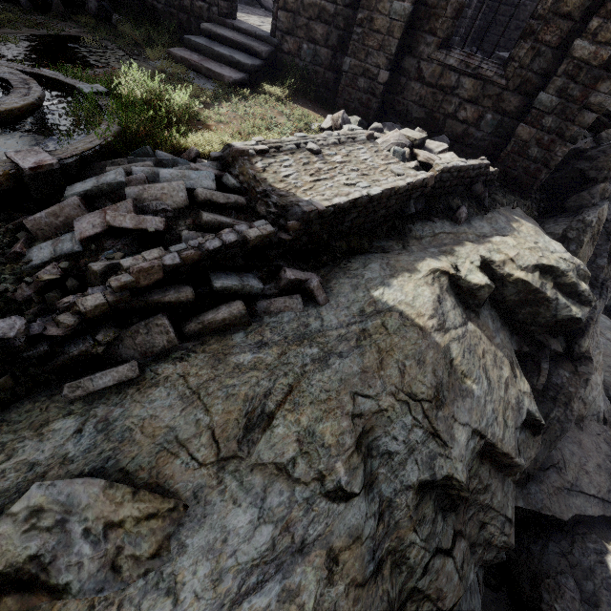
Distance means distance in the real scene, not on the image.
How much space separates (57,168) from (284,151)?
129 inches

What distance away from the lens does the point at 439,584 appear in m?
3.41

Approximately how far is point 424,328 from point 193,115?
671 centimetres

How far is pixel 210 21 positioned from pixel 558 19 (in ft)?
32.0

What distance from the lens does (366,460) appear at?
319 centimetres

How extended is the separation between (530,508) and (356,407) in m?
6.93

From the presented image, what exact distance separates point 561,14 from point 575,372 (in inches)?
319

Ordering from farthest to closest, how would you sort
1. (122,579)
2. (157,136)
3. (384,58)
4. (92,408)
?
(384,58) → (157,136) → (92,408) → (122,579)

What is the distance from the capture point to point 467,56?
779cm

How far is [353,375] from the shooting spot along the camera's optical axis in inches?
143

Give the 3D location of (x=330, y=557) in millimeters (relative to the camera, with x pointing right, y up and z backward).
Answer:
(220, -2187, -2656)

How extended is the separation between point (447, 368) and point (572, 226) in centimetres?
684

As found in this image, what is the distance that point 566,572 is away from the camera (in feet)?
22.2

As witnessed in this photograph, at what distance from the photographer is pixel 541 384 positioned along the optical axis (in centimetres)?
690

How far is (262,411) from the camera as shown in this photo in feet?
9.94

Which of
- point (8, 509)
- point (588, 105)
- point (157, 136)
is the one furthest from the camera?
point (588, 105)

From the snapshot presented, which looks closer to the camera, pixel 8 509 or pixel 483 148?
pixel 8 509

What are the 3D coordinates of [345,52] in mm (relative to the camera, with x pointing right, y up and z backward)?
(1144, 7291, -8820)

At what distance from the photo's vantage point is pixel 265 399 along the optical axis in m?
3.09

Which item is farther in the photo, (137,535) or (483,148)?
(483,148)

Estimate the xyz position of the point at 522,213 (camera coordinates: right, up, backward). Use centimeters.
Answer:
(569, 241, -801)

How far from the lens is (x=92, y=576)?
207 centimetres

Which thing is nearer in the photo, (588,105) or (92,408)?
(92,408)
